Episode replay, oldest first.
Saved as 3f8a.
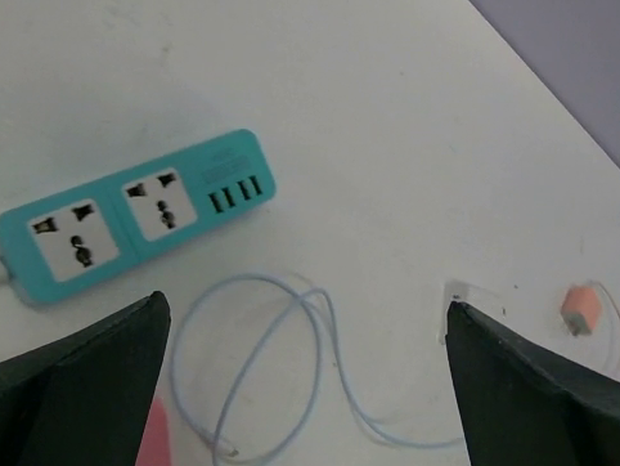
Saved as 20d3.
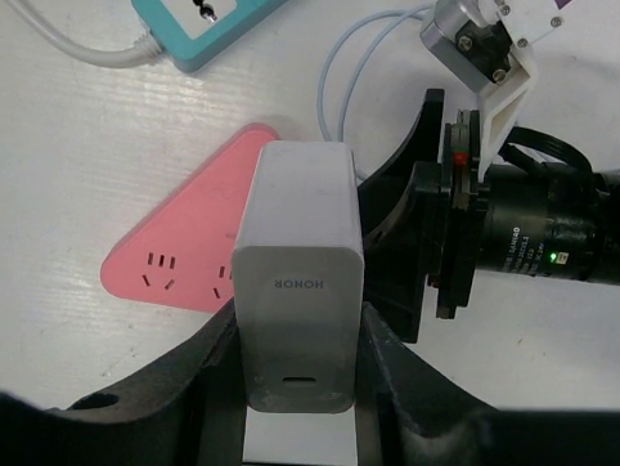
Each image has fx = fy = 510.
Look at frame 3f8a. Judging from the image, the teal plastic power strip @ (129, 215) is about 15.9cm long.
